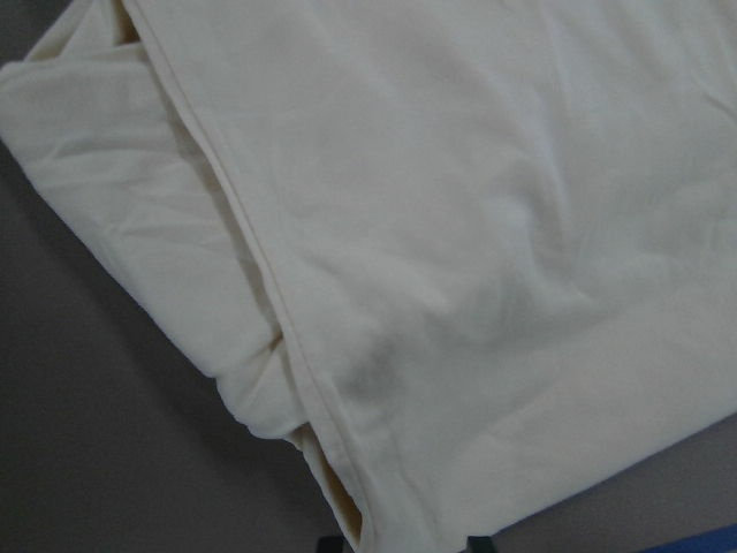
Prompt: Please estimate how far the surface at (x=575, y=169) lies from the surface at (x=646, y=363). Use centimeters.
Response: 8.4 cm

Prompt: Estimate depth: the shirt near (x=462, y=230). Use centimeters.
Response: 19.5 cm

Prompt: How much distance lies between the shirt near (x=462, y=230) and the surface at (x=282, y=135), point to point? Use centimeters.
Response: 7.2 cm

Prompt: What's the camera depth reading for the surface at (x=575, y=169)? Use centimeters.
Response: 20.8 cm

Prompt: distance from the surface at (x=108, y=214) to the surface at (x=236, y=72)? Use centimeters.
Response: 6.4 cm

